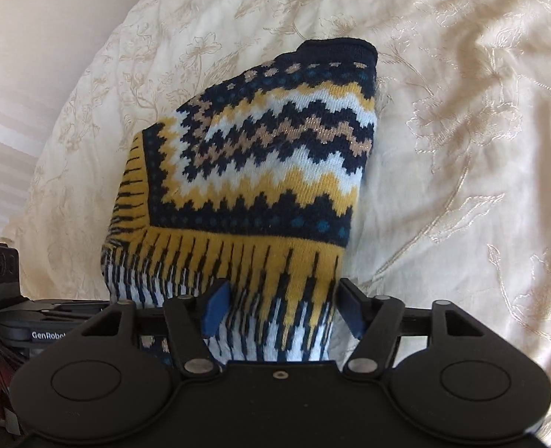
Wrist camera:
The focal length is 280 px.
### What depth would a depth sensor at the camera report for the garment at (264,156)? In inches, please.
about 6.9 inches

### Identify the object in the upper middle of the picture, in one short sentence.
It is a folded knit garment with a zigzag pattern in navy, mustard yellow, white and tan.

### Need depth of the cream bedspread at (464,133) from the camera. In inches, please.
about 5.8 inches

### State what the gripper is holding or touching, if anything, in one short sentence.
The gripper's fingers are at the lower part of a folded, patterned knit garment, and seem to be touching it.

### Depth reading at the spot at (382,192)? In inches, please.
about 6.7 inches

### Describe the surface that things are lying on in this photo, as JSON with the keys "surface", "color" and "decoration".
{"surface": "fabric cover, like a bedspread", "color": "cream", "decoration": "stitched floral and leaf pattern"}

### Is the distance from the camera to the spot at (424,137) greater than the distance to the spot at (128,215)?
no

